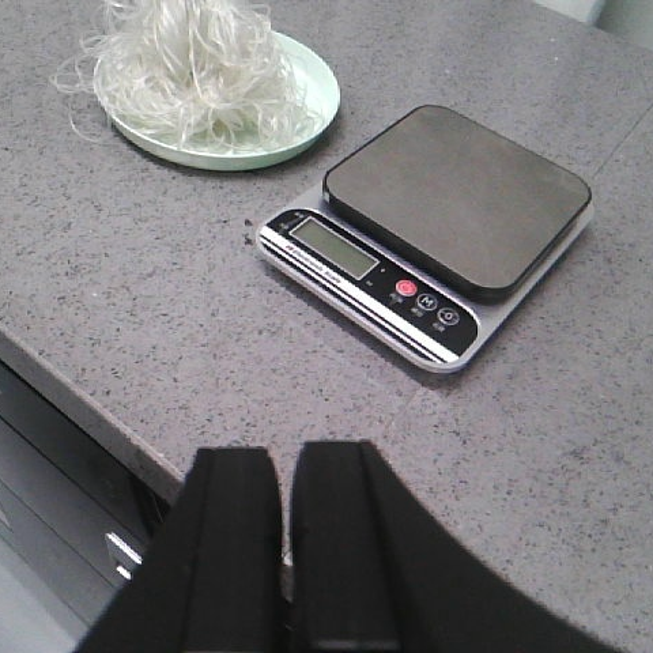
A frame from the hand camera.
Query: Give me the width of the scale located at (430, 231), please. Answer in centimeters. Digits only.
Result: 14.1
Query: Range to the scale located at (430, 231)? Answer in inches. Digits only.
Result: 15.8
